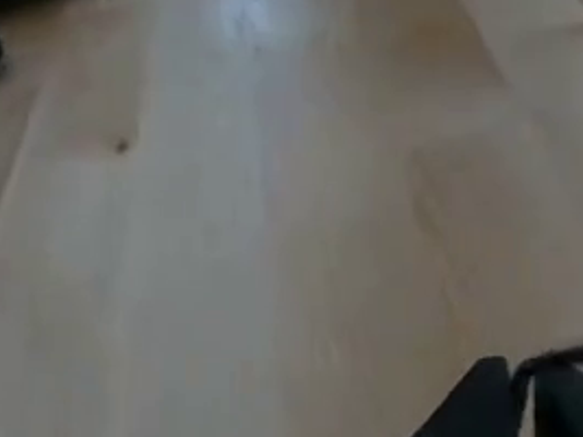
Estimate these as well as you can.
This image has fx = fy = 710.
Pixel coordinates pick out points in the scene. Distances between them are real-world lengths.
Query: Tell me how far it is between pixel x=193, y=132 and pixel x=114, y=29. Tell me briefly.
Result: roughly 102 millimetres
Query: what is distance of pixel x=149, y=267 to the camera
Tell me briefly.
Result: Maybe 214 millimetres.
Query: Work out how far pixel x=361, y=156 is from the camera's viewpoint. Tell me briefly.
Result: 228 millimetres.
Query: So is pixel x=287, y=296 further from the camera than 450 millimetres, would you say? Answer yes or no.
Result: No.
